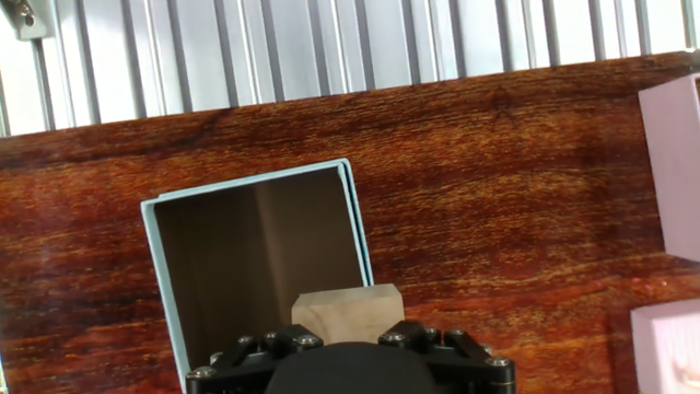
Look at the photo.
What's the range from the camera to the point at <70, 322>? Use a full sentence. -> The camera is separated from the point at <70, 322> by 44.1 centimetres.
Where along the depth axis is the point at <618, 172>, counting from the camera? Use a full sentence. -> The point at <618, 172> has a depth from the camera of 43.6 centimetres.
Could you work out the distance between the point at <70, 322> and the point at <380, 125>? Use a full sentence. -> The point at <70, 322> and the point at <380, 125> sit about 32.6 centimetres from each other.
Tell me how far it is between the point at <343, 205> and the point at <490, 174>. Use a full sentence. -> The vector from the point at <343, 205> to the point at <490, 174> has a length of 13.2 centimetres.
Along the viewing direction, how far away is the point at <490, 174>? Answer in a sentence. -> The camera's distance to the point at <490, 174> comes out to 43.6 centimetres.
